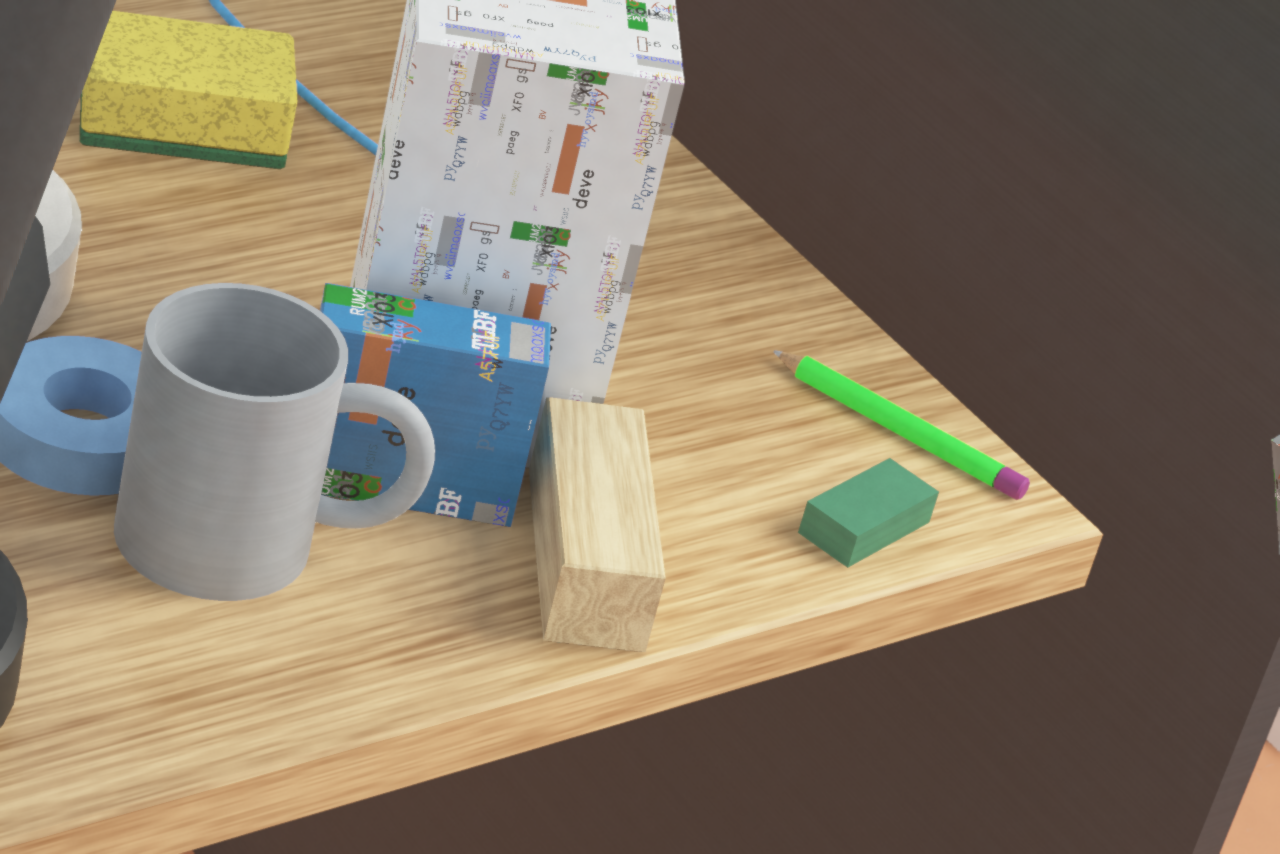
Looking at this photo, what's the depth of the block located at (595, 526)? (in feet) Tell me briefly.
Approximately 4.2 ft.
The block located at (595, 526) to the box located at (525, 167), how far? (in feet) Answer in a sentence.
I'd say 0.4 ft.
Tell me whether the surface at (186, 73) is closer to the camera than the mug located at (245, 457). (yes/no)
No
Determine the distance from the mug located at (245, 457) to the surface at (186, 73). (in feet) Tell me briefly.
Roughly 1.0 ft in a straight line.
Distance between the surface at (275, 271) and the surface at (65, 396) please
(in feet) Tell me briefly.
0.4 ft
What's the camera depth reading for the box located at (525, 167)? (in feet) Tell me briefly.
Close to 4.2 ft.
How far is it from the surface at (585, 278) over to the surface at (204, 574)? (in feet) Tell me briefly.
About 0.6 ft apart.
